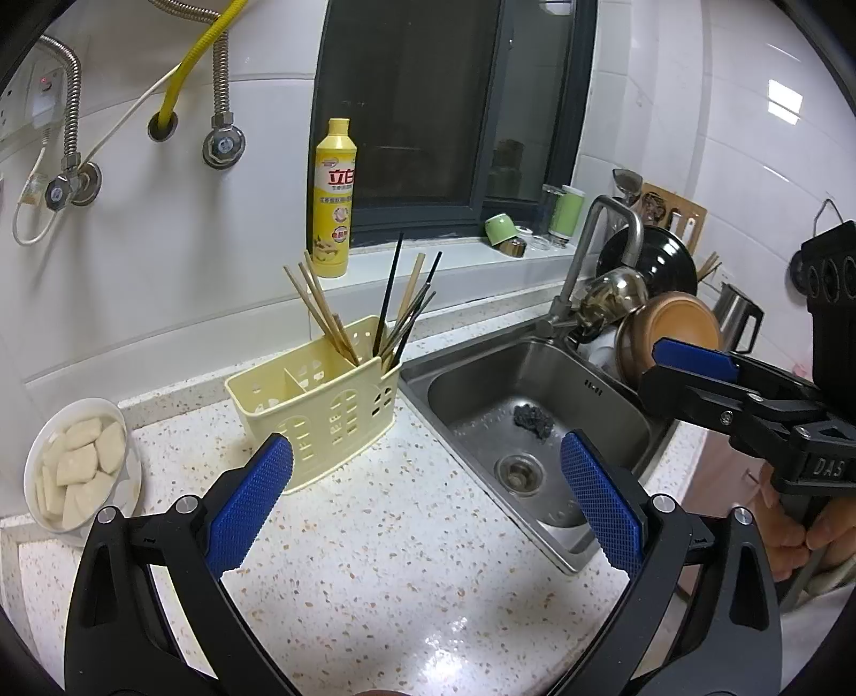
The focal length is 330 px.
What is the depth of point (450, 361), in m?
0.594
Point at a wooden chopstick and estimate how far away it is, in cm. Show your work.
Position in the image: (420, 257)
Opposite edges: (399, 321), (422, 253)
Span in pixels = sqrt((422 - 399)**2 + (321 - 253)**2) = 72 px
Real span ~ 8.8 cm
Depth = focal length * real span / span in pixels = 330 * 8.8 / 72 = 40.3 cm
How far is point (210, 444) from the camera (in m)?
0.365
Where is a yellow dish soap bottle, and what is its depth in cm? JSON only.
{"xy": [337, 151], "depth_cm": 37.9}
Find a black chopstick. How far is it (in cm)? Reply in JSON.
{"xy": [381, 320], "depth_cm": 38.5}
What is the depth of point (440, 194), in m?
0.638
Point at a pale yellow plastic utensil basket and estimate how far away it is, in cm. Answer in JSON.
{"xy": [331, 407], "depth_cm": 31.6}
